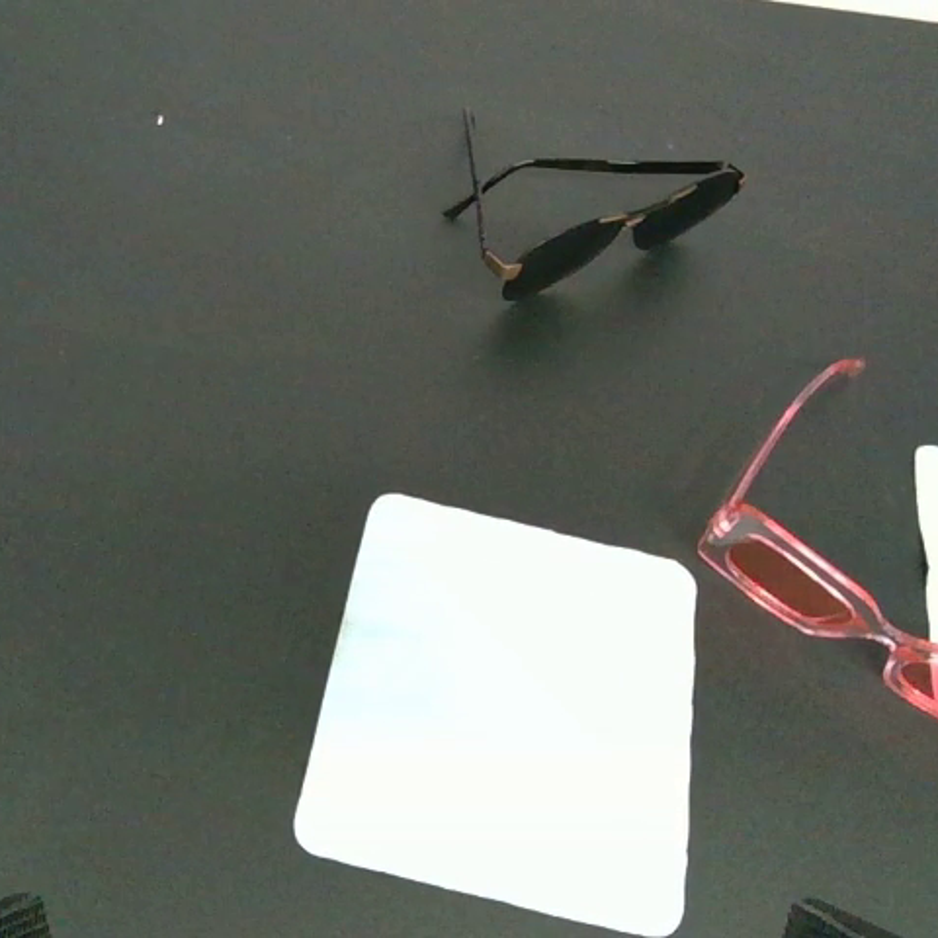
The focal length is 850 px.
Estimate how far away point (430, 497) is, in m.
0.348
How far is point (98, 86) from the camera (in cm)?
44.4
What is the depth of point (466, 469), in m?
0.357
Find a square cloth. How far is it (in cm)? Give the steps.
Location: (497, 776)
Edge pixels: (330, 670), (689, 756)
Span in pixels = sqrt((689 - 330)**2 + (756 - 670)**2) = 369 px
Real span ~ 13.4 cm
Depth = focal length * real span / span in pixels = 850 * 13.4 / 369 = 30.9 cm
